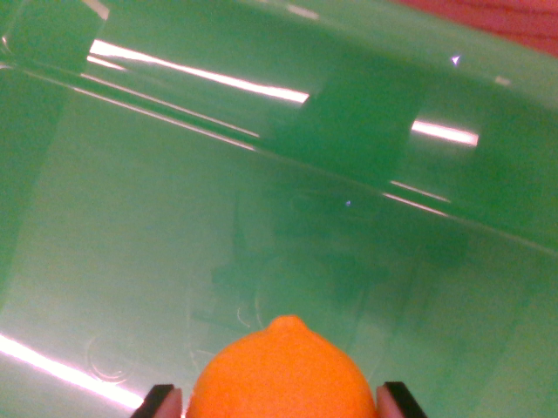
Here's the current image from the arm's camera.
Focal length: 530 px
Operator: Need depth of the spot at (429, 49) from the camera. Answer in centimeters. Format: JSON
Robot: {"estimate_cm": 24.7}
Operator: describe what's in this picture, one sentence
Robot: A rounded orange object with a small nub sits between two gripper fingertips at the bottom edge, with a shiny green plastic bin filling most of the view and a bit of red surface in the top right corner.
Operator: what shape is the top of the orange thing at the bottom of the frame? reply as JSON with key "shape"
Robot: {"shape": "rounded dome with a small bump on top"}
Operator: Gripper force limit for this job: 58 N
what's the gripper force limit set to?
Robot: The gripper force limit is 58 N.
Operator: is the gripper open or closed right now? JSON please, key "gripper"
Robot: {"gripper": "open"}
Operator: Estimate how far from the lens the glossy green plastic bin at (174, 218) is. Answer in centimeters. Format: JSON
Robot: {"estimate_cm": 25.1}
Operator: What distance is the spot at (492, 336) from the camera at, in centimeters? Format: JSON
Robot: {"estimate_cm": 24.9}
